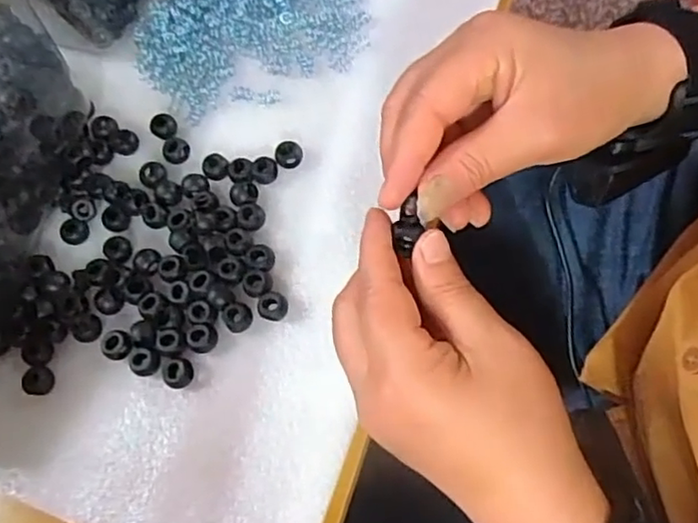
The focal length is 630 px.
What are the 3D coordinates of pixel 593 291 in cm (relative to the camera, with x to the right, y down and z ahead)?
(17.1, 2.1, 43.7)

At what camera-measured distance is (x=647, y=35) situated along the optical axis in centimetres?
29.4

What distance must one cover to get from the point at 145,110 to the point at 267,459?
257 mm

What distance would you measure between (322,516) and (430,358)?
14.4cm

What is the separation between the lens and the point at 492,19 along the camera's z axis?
0.265 m

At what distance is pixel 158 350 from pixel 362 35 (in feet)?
0.824

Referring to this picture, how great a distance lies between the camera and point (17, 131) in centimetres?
37.9

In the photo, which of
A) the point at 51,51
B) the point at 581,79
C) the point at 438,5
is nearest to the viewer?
the point at 581,79

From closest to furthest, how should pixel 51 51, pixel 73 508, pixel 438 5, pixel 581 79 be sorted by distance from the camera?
1. pixel 581 79
2. pixel 73 508
3. pixel 51 51
4. pixel 438 5

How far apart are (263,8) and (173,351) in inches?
9.75

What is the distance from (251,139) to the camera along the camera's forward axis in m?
0.426

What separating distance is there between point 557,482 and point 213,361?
212 millimetres

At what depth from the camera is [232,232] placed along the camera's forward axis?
1.293ft

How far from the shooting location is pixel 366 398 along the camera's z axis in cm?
25.5

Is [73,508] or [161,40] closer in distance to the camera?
[73,508]

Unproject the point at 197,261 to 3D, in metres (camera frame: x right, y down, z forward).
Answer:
(-0.093, 0.000, 0.389)

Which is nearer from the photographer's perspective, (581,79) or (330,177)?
(581,79)

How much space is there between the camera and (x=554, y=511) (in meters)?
0.239

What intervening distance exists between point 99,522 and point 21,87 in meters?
0.257

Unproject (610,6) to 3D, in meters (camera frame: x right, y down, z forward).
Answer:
(0.407, -0.397, 0.976)

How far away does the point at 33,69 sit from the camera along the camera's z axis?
379 millimetres

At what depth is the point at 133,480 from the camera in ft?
1.177

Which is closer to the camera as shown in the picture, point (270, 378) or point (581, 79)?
point (581, 79)
